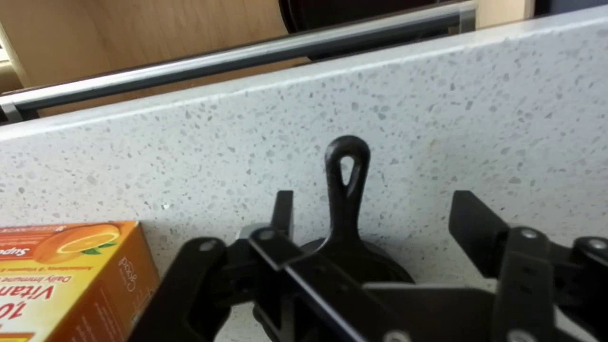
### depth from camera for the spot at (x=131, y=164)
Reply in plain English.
The camera sees the spot at (x=131, y=164) at a depth of 7.4 inches.

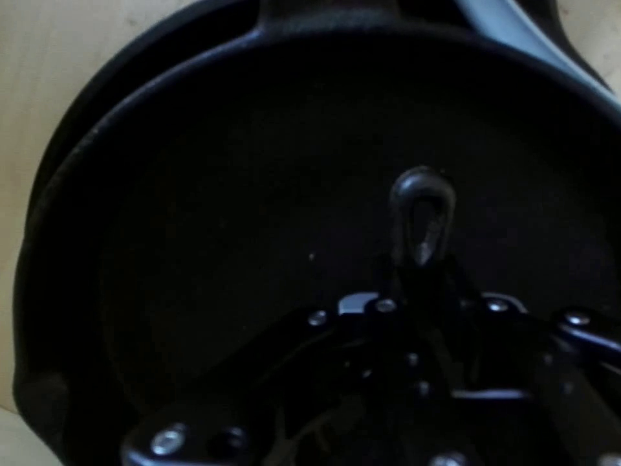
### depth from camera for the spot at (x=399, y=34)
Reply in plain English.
The camera sees the spot at (x=399, y=34) at a depth of 5.4 inches.

